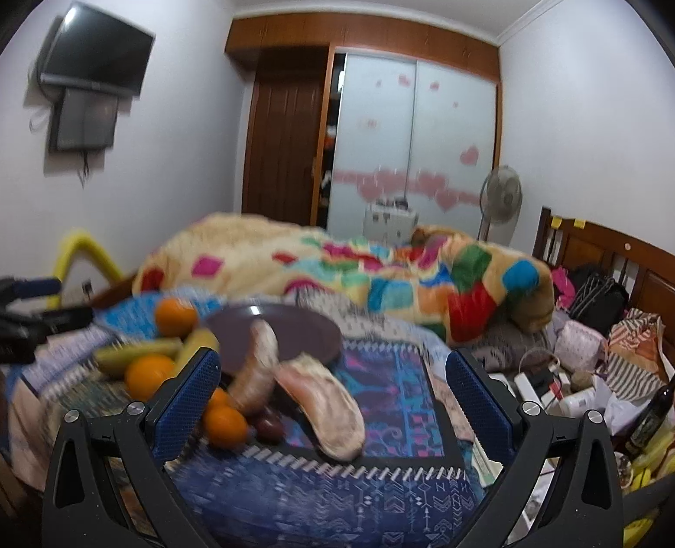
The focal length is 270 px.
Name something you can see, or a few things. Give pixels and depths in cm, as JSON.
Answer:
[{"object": "dark grape", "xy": [271, 428], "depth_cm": 19.4}]

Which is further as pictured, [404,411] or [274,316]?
[274,316]

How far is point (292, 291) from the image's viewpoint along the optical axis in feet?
1.912

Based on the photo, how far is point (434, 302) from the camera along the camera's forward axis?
634 mm

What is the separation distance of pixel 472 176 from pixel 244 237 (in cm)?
197.1

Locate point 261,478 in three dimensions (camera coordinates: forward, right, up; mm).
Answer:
(153, -57, -155)

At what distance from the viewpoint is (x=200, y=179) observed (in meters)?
2.012

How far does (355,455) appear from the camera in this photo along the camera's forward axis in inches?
7.46

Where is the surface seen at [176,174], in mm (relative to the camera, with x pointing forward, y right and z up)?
(1650, -1206, 753)

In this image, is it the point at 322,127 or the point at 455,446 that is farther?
the point at 322,127

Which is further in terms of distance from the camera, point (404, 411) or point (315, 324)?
point (315, 324)

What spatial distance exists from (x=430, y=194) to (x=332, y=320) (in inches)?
78.59

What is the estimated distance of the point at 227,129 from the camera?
228.2cm

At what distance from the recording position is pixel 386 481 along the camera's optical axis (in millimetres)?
163

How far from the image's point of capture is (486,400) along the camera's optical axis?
0.074 m

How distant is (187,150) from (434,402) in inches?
88.43

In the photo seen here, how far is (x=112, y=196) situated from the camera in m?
1.050

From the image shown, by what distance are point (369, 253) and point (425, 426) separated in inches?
36.81
